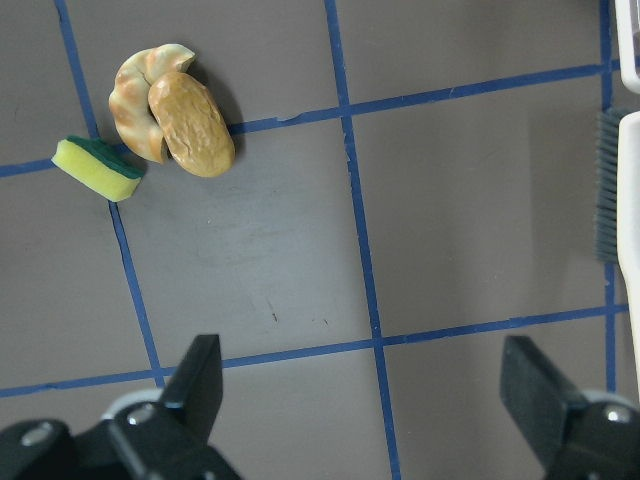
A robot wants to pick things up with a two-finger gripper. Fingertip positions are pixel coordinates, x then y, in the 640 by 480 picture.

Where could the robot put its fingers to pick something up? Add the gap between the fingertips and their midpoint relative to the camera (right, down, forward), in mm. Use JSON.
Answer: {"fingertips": [[163, 141], [235, 109]], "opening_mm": 71, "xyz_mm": [-110, -100, 407]}

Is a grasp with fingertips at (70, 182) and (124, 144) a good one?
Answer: Yes

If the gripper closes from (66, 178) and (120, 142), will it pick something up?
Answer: Yes

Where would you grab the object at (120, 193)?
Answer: [[84, 189], [119, 147]]

